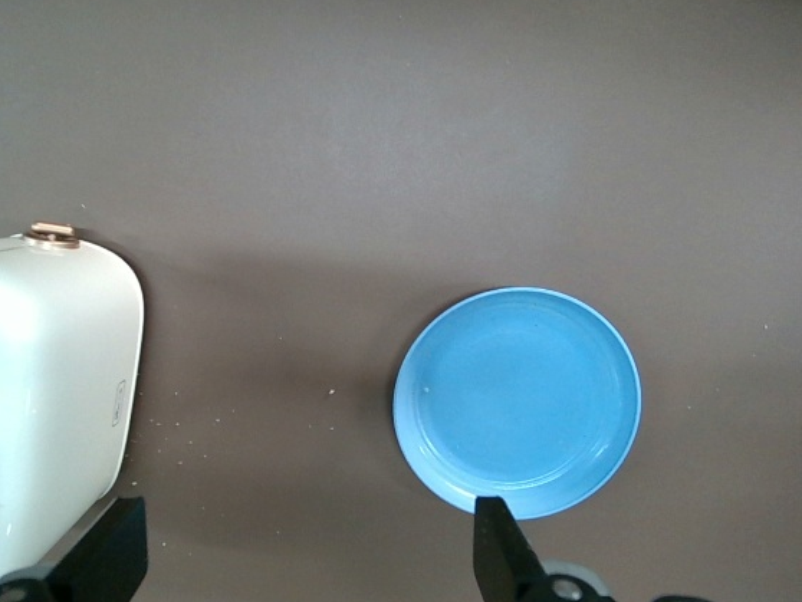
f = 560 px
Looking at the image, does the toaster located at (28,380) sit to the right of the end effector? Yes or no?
No

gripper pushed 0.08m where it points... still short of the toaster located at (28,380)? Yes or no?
Yes

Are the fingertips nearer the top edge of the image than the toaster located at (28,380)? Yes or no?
No

